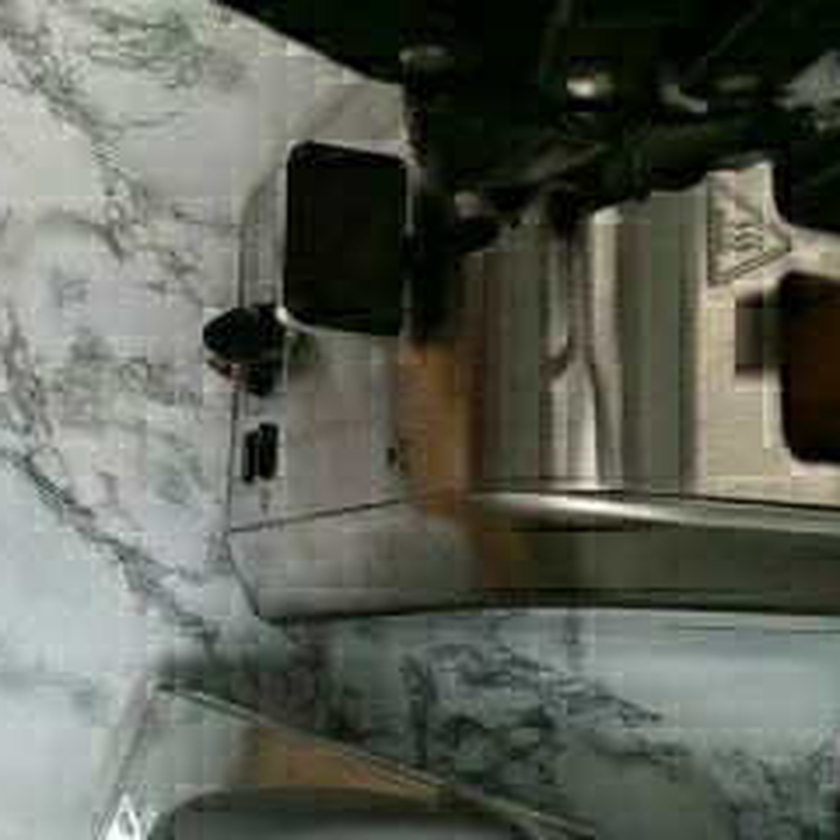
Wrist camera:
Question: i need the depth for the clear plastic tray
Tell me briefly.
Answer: It's 27.6 cm away.

